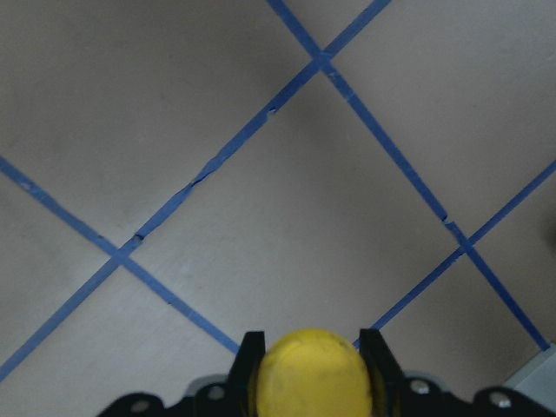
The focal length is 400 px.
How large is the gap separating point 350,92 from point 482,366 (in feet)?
1.146

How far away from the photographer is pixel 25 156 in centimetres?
31.5

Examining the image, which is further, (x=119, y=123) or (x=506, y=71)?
(x=506, y=71)

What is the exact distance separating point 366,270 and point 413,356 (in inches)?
4.89

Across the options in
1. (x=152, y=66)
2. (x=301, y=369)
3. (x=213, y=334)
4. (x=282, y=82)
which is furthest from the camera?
(x=213, y=334)

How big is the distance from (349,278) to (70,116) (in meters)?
0.284

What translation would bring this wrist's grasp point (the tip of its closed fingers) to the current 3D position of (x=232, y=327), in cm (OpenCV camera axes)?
(-5.8, 5.8, 23.3)

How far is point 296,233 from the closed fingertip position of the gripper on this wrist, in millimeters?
218

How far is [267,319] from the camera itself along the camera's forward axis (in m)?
0.397

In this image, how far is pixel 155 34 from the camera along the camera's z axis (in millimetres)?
307

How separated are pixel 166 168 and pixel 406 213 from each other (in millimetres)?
226

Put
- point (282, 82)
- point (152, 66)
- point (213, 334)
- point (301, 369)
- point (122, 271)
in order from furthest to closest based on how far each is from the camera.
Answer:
point (213, 334)
point (122, 271)
point (282, 82)
point (152, 66)
point (301, 369)

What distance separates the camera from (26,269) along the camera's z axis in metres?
0.341

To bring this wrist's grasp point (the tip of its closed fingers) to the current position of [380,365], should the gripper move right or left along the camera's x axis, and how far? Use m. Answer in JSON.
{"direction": "right", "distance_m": 0.020}

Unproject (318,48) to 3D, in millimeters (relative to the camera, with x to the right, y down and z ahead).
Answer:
(32, -131, 331)

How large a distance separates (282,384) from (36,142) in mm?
287

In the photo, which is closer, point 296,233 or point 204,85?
point 204,85

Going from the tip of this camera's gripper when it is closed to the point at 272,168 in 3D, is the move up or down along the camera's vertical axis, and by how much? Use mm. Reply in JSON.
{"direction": "up", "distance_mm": 92}

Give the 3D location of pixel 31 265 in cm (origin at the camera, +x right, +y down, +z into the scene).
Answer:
(-21.0, 4.8, 34.0)

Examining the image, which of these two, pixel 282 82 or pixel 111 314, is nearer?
pixel 282 82

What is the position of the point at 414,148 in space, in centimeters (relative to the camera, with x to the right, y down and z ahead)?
(12.4, -5.6, 37.2)

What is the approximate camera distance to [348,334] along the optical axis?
420mm

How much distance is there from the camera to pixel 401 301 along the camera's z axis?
0.419 meters

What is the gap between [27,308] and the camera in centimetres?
35.1

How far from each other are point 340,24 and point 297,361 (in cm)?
28.4

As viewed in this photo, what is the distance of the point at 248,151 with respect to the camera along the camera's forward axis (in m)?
0.346

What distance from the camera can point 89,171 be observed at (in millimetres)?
327
